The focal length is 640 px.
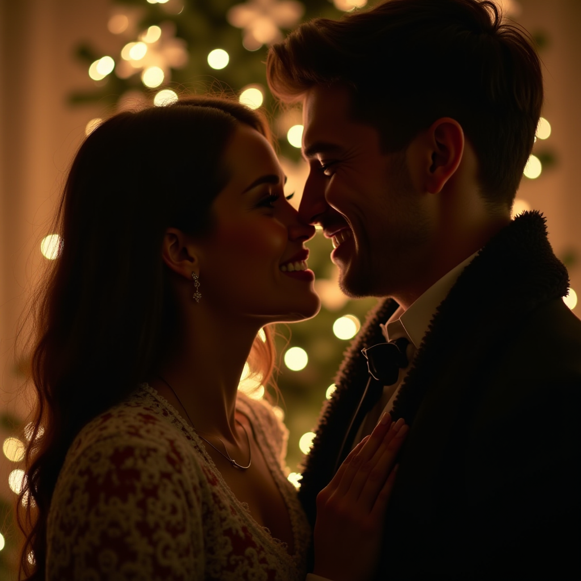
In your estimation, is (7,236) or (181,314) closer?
(181,314)

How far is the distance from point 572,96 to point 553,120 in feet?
0.53

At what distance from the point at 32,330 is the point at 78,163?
0.42 meters

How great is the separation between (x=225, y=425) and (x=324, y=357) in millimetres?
829

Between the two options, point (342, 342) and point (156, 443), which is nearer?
point (156, 443)

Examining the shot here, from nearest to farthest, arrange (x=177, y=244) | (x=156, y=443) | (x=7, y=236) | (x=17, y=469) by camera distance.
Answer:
1. (x=156, y=443)
2. (x=177, y=244)
3. (x=17, y=469)
4. (x=7, y=236)

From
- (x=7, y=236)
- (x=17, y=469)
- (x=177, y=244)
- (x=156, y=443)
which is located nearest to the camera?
(x=156, y=443)

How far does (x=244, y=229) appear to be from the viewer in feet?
4.83

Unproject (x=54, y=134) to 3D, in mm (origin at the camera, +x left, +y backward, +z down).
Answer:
(1270, -3426, -842)

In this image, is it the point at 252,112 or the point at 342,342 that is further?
the point at 342,342

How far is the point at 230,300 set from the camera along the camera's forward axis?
4.87 feet

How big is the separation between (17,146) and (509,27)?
265 centimetres

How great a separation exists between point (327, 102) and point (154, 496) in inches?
41.4

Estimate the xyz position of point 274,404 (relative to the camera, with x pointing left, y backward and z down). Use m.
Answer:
(0.06, -2.43, 0.43)

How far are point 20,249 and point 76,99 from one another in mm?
1107

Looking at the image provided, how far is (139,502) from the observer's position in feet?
3.42

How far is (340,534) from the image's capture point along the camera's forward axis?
123 centimetres

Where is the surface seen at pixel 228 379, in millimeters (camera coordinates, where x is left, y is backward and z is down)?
(150, -1533, 214)

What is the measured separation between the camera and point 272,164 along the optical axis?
1.56 m

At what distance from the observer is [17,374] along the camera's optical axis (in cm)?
213

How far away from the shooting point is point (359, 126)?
1579 mm

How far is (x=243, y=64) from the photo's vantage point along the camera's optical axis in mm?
2260

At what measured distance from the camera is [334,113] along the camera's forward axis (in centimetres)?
161
